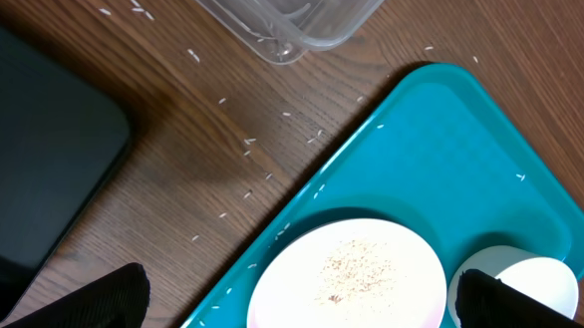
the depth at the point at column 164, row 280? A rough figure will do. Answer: About 276 mm
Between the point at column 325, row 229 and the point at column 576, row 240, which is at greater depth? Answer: The point at column 576, row 240
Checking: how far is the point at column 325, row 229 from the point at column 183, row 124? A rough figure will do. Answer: About 139 mm
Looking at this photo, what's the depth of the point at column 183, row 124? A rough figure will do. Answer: About 250 mm
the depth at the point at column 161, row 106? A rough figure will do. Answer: About 245 mm
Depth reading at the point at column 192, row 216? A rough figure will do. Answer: About 267 mm
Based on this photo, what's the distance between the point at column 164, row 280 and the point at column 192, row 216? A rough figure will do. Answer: About 62 mm
